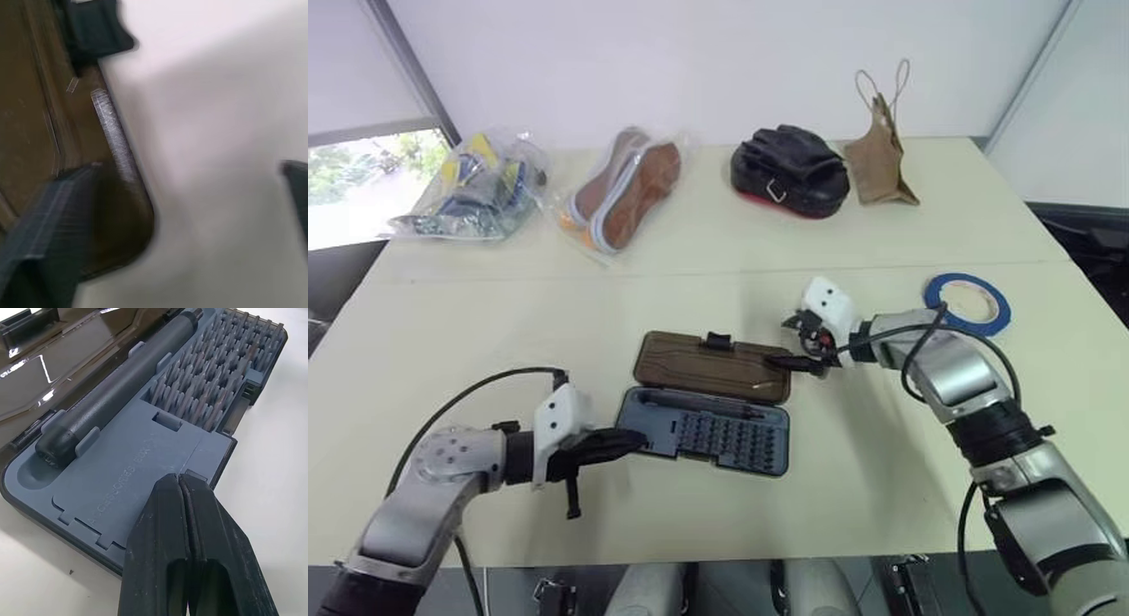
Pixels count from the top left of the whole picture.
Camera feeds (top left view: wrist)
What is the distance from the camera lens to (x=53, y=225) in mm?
63

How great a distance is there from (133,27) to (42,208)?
0.314ft

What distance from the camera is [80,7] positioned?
126 millimetres

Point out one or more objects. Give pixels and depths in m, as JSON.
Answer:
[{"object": "lid", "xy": [7, 110], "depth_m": 0.112}]

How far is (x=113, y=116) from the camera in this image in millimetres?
109

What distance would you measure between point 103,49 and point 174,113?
0.038 meters

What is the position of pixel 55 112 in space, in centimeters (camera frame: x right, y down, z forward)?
(-3.7, -1.5, 11.0)

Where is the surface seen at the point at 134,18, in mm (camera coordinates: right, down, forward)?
(-9, -61, 134)

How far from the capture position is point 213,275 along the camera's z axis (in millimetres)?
93

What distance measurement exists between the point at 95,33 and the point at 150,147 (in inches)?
2.09

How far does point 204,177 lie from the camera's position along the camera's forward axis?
0.351 ft

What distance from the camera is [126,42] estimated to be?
0.415 feet

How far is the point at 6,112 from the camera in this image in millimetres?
112

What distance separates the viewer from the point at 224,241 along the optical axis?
98mm

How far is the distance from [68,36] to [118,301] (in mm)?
100
